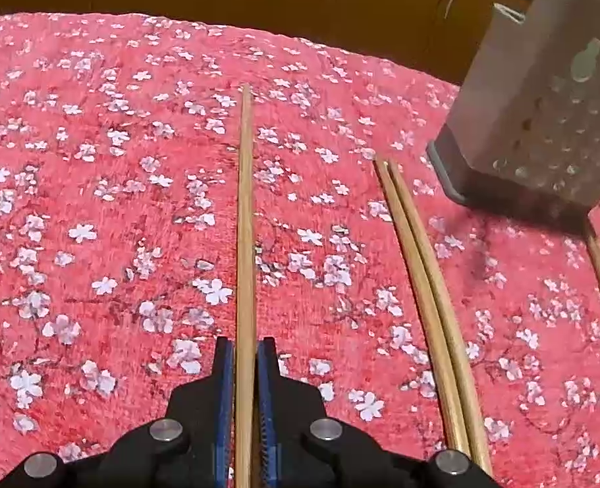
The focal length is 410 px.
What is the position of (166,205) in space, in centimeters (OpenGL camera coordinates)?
(-5.5, 1.6, -16.2)

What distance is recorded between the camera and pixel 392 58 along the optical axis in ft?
4.32

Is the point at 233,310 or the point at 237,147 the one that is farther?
the point at 237,147

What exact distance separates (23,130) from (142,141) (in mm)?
68

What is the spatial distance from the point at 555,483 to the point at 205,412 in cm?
15.1

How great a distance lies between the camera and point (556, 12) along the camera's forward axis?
0.435ft

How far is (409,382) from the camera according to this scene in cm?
14.0

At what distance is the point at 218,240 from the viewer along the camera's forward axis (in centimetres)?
15.8

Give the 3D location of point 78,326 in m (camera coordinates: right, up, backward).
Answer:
(-0.072, -0.027, -0.118)

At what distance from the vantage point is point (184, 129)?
0.20 m

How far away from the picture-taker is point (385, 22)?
1206 mm

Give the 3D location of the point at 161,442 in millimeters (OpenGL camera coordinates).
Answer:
(-26, -38, -68)

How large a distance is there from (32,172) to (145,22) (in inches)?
7.78

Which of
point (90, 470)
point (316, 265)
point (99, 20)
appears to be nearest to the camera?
point (90, 470)

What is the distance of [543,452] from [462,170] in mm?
151

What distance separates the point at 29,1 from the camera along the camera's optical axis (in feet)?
3.14

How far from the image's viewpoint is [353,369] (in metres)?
0.14

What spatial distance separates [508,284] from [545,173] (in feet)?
0.24

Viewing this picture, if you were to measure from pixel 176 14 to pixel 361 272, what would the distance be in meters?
1.28

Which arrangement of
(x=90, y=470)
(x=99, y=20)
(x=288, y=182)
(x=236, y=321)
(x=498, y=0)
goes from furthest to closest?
(x=498, y=0) → (x=99, y=20) → (x=288, y=182) → (x=236, y=321) → (x=90, y=470)

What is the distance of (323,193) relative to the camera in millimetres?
193

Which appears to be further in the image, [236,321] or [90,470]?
[236,321]

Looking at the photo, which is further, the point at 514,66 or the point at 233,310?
the point at 514,66
